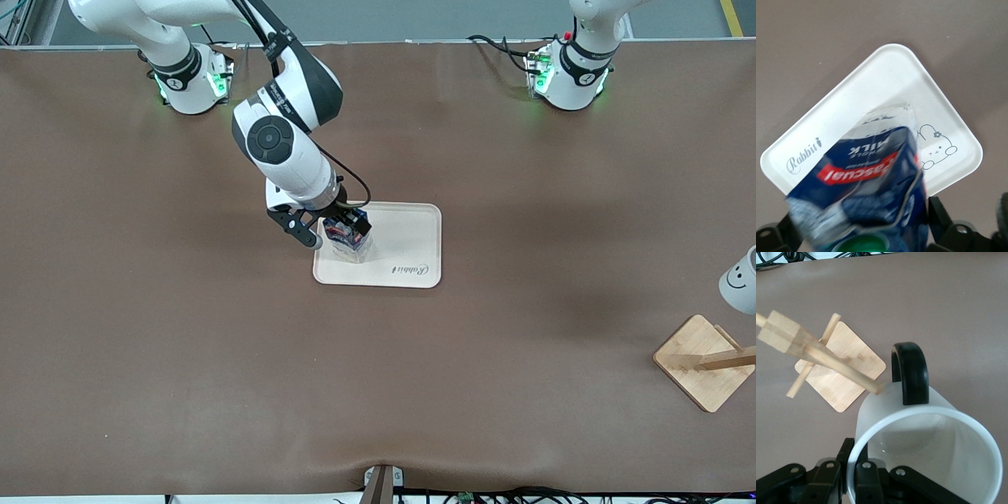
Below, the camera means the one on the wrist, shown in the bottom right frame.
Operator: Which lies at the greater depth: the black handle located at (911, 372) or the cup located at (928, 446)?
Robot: The cup
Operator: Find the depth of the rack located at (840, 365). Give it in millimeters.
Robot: 168 millimeters
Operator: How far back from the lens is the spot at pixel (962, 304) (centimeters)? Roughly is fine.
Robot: 51 centimeters
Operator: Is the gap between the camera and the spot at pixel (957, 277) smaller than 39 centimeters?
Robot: No
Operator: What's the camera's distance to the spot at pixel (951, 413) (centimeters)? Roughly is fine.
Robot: 12 centimeters
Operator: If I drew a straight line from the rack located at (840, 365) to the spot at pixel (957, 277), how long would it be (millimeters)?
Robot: 464 millimeters
